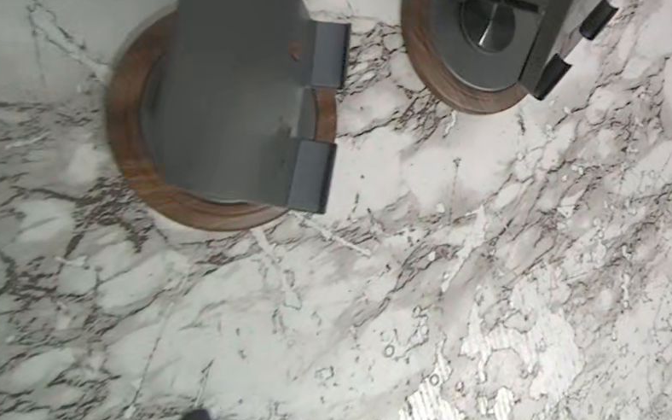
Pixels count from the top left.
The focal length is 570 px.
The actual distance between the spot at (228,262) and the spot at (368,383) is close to 3.5 in.
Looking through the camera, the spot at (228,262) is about 10.8 in away.
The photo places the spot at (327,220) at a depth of 11.2 in.
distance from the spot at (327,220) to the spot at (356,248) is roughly 0.8 in
